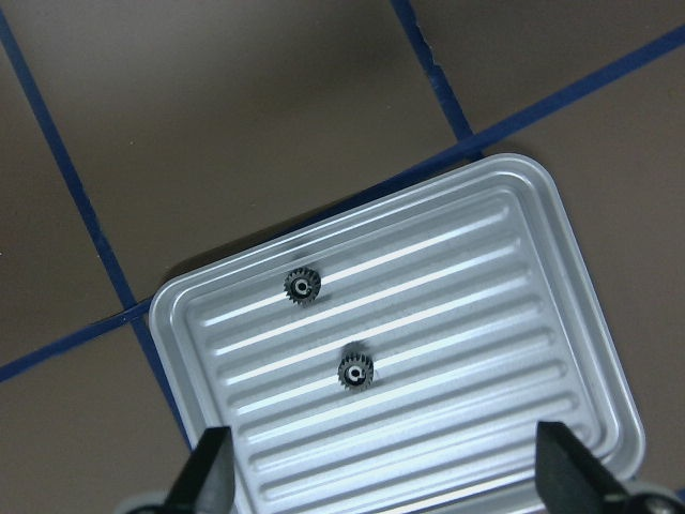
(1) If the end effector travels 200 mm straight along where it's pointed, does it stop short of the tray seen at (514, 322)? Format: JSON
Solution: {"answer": false}
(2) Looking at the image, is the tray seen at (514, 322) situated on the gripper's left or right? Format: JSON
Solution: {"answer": "right"}
